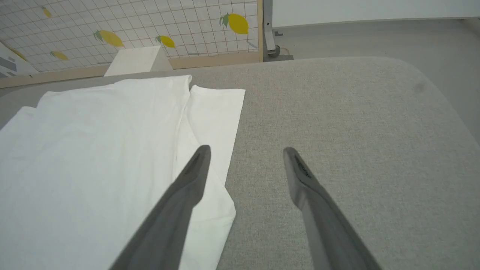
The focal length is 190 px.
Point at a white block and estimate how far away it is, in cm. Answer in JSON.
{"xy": [145, 59], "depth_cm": 82.5}
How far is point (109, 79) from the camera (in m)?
0.420
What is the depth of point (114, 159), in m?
0.288
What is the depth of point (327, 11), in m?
0.871
